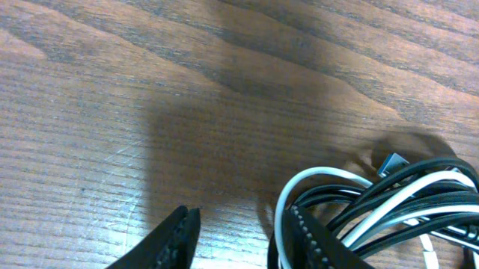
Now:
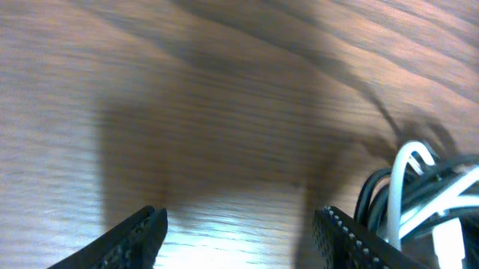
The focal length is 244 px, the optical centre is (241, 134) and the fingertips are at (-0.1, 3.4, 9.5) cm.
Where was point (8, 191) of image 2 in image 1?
[78, 205]
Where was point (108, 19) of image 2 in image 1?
[160, 53]
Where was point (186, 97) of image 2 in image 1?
[225, 119]
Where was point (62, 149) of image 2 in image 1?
[120, 168]
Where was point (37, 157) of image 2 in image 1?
[101, 175]
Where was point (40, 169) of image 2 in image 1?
[102, 187]
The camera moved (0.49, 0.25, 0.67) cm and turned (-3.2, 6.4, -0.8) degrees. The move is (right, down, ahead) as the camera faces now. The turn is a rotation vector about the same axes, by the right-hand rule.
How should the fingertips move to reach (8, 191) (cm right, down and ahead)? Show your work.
Same point in image 1: (78, 205)
Lens distortion: small
With the camera's turn undone = (78, 205) rotated by (3.2, -6.4, 0.8) degrees = (37, 193)
Disparity in x = 37 - 8 = 29 px
Pixels from centre = 37 - 241 = -204 px
Depth = (focal length * move right - pixels from centre * move ahead) / disparity = (244 * 0.49 - (-204) * 0.67) / 29 = (119.56 - (-136.68)) / 29 = 256.24 / 29 = 8.8 cm
Right of the camera = (x - centre x) * depth / focal length = (8 - 241) * 8.8 / 244 = -8.4 cm
Down from the camera = (y - centre y) * depth / focal length = (191 - 134) * 8.8 / 244 = 2.1 cm
From the fingertips = (right, down, depth) - fingertips = (-8.4, 2.1, 8.8) - (-0.1, 3.4, 9.5) = (-8.3, -1.3, -0.7) cm
Would the fingertips close on that exact spot? no
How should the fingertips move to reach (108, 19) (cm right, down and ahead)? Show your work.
Same point in image 1: (160, 53)
Lens distortion: small
With the camera's turn undone = (160, 53) rotated by (3.2, -6.4, 0.8) degrees = (128, 32)
Disparity in x = 128 - 108 = 20 px
Pixels from centre = 128 - 241 = -113 px
Depth = (focal length * move right - pixels from centre * move ahead) / disparity = (244 * 0.49 - (-113) * 0.67) / 20 = (119.56 - (-75.71)) / 20 = 195.27 / 20 = 9.8 cm
Right of the camera = (x - centre x) * depth / focal length = (108 - 241) * 9.8 / 244 = -5.3 cm
Down from the camera = (y - centre y) * depth / focal length = (19 - 134) * 9.8 / 244 = -4.6 cm
From the fingertips = (right, down, depth) - fingertips = (-5.3, -4.6, 9.8) - (-0.1, 3.4, 9.5) = (-5.2, -8.0, 0.3) cm
Would the fingertips close on that exact spot? no
